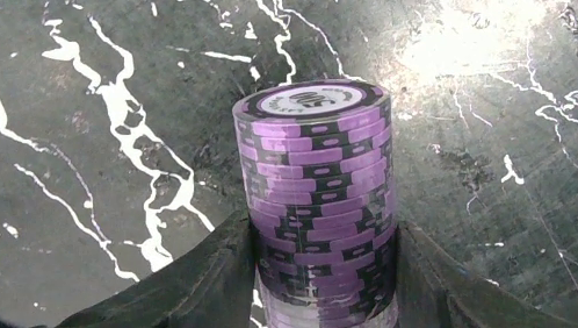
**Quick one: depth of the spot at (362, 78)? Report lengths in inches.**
7.8 in, roughly.

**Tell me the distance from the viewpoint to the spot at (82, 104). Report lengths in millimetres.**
206 mm.

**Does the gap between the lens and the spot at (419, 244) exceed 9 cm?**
Yes

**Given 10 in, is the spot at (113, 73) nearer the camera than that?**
Yes

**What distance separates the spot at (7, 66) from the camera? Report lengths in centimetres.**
The depth is 20.1 cm.

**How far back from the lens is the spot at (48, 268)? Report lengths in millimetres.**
235 mm, roughly.

